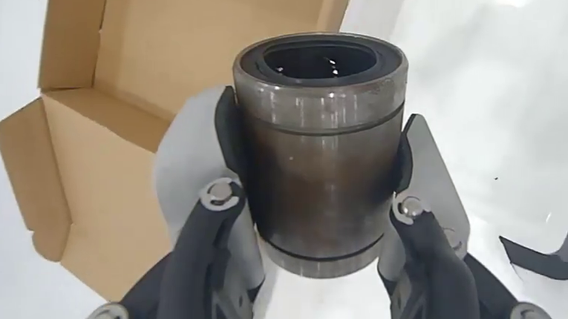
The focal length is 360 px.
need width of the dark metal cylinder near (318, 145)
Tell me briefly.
The true width of the dark metal cylinder near (318, 145) is 1.8 inches.
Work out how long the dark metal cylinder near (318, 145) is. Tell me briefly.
The length of the dark metal cylinder near (318, 145) is about 3.1 inches.
